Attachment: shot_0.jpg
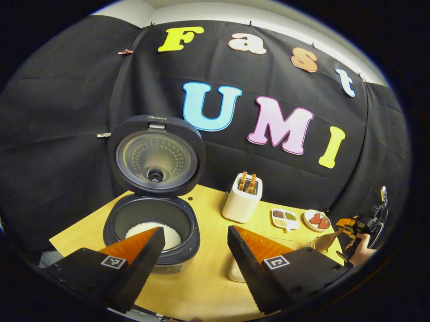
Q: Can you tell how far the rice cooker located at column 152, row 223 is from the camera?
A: Depth: 15 in.
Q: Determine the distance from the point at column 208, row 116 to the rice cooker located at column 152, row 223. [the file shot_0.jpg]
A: They're about 26 in apart.
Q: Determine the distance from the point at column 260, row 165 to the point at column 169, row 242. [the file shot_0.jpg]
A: I'd say 25 in.
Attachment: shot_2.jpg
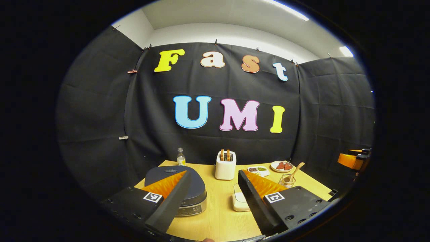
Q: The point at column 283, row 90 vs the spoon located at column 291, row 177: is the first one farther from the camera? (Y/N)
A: Y.
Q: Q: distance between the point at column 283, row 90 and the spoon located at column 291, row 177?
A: approx 36 in
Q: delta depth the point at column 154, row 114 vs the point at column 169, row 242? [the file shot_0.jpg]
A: That's about 17 in.
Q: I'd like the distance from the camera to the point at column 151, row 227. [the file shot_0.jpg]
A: Roughly 14 in.
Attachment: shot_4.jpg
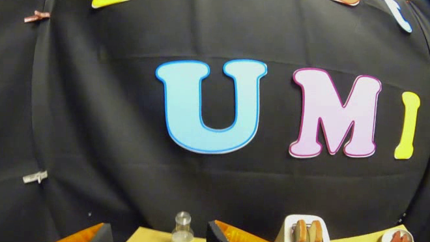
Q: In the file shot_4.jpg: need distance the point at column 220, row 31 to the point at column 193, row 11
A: I'd say 5 in.
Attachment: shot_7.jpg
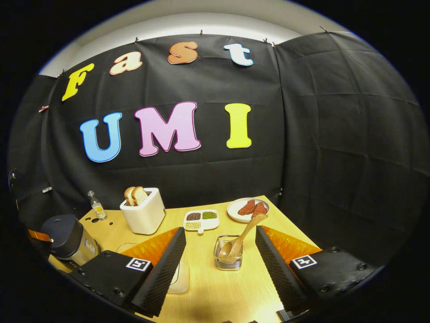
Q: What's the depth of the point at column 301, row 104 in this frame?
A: 31 in.
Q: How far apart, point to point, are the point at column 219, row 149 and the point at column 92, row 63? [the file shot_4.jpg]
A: Estimated: 21 in.
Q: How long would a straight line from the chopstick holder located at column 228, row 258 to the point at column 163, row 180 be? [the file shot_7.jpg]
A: They're about 25 in apart.
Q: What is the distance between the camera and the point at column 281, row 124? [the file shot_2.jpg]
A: I'd say 36 in.
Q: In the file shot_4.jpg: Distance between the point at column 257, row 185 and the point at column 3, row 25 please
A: roughly 44 in
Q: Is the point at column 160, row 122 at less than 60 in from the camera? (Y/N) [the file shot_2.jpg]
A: Y.
